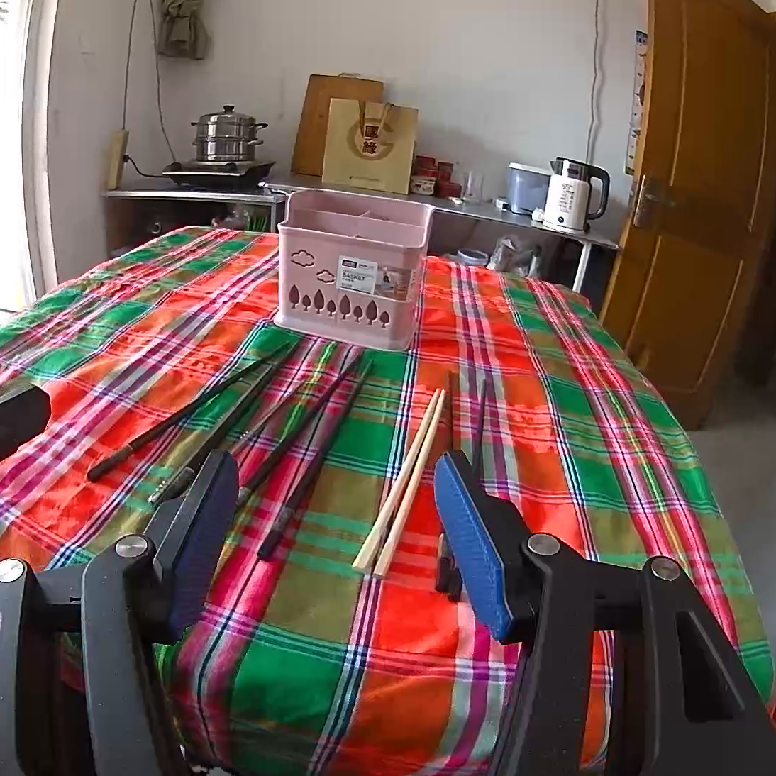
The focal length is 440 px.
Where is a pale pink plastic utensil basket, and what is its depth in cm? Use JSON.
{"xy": [350, 244], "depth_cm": 40.5}
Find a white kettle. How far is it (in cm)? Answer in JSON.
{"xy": [570, 183], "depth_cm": 114.6}
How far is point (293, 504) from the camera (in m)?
0.250
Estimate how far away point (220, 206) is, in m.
1.517
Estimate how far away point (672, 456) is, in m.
0.297
